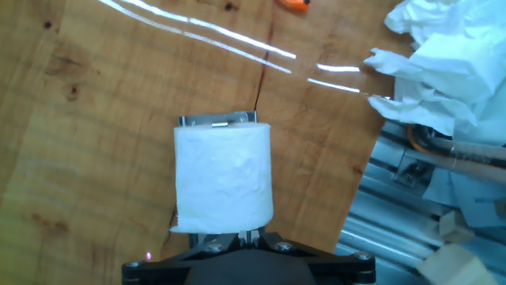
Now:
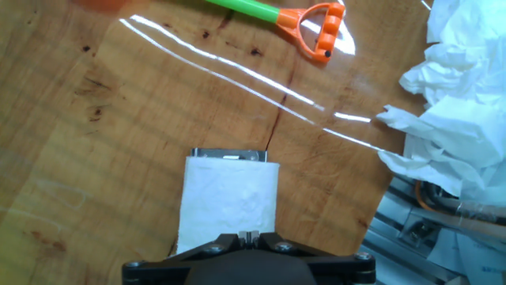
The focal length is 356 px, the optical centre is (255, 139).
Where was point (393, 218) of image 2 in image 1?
[387, 162]
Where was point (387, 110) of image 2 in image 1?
[375, 54]
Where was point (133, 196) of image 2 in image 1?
[126, 172]
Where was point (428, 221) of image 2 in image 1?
[422, 162]
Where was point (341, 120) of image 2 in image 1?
[328, 70]
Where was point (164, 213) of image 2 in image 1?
[161, 184]
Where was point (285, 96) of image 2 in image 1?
[267, 51]
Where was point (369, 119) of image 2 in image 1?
[357, 66]
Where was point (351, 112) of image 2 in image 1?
[337, 60]
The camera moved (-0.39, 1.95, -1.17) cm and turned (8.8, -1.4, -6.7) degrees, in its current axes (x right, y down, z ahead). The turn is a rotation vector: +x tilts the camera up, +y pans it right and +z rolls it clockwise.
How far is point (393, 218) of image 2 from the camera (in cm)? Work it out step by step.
In image 1: (387, 162)
Lens distortion: small
Corrected for the turn = (387, 162) rotated by (-8.8, 1.4, 6.7) degrees = (394, 235)
Parallax in y = 235 - 218 = 17 px
Pixels from centre = 235 - 139 = 96 px
Depth = (focal length × move down - pixels from centre × move ahead) / parallax = (356 × 1.95 - 96 × (-1.17)) / 17 = (694.2 - (-112.32)) / 17 = 806.52 / 17 = 47.4 cm
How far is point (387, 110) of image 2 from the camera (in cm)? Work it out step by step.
In image 1: (375, 54)
Lens distortion: small
Corrected for the turn = (375, 54) rotated by (-8.8, 1.4, 6.7) degrees = (388, 124)
Parallax in y = 124 - 110 = 14 px
Pixels from centre = 124 - 139 = -15 px
Depth = (focal length × move down - pixels from centre × move ahead) / parallax = (356 × 1.95 - (-15) × (-1.17)) / 14 = (694.2 - 17.55) / 14 = 676.65 / 14 = 48.3 cm
